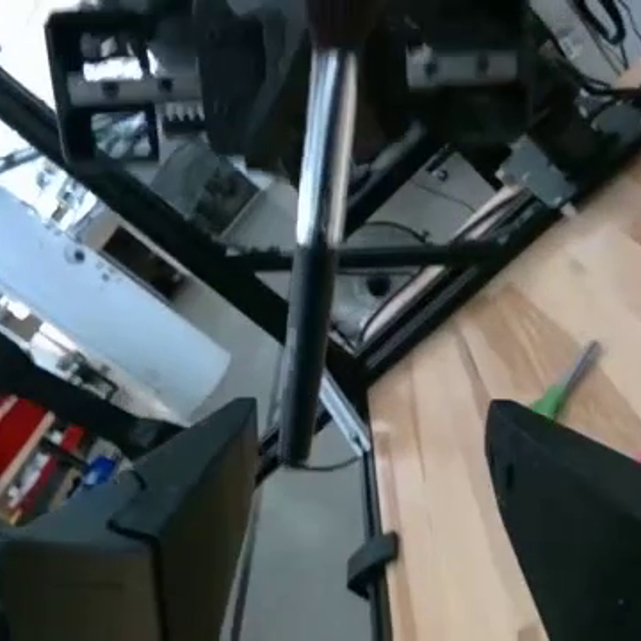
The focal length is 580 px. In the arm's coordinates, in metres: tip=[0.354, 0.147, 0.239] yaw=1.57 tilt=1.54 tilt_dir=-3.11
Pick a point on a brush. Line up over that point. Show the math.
Brush: pixel (308, 326)
Spot straight below the gripper: right of the image
Gap right in the image ≈ -0.009 m
Gap up in the image ≈ 0.049 m
Image right, in the arm's axes = (cos(yaw), sin(yaw)) = (cos(1.57), sin(1.57)) = (0.001, 1.000)
Image up, in the arm's axes = (-sin(yaw), cos(yaw)) = (-1.000, 0.001)
Move = gap right · image right + gap up · image up = -0.009 · (0.001, 1.000) + 0.049 · (-1.000, 0.001) = (-0.049, -0.009) m
Target = tip + move = (0.354, 0.147) + (-0.049, -0.009) = (0.305, 0.138) m
Distance to move = √((-0.049)² + (-0.009)²) = 0.050 m
Lined up to begin with (within 0.02 m)? 0.050 ≥ 0.02, so no
